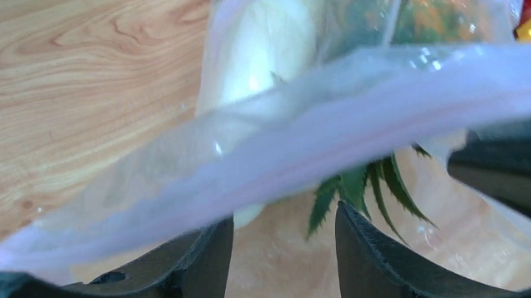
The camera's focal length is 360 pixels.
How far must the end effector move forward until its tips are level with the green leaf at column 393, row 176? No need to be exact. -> 8 centimetres
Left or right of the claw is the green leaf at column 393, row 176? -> Right
